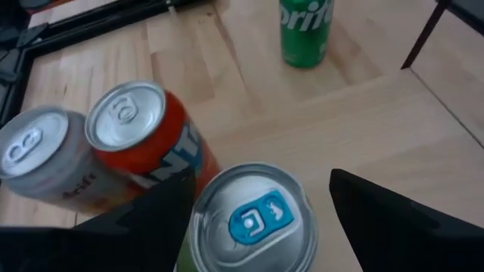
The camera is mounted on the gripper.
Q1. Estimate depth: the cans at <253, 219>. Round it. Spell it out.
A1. ten centimetres

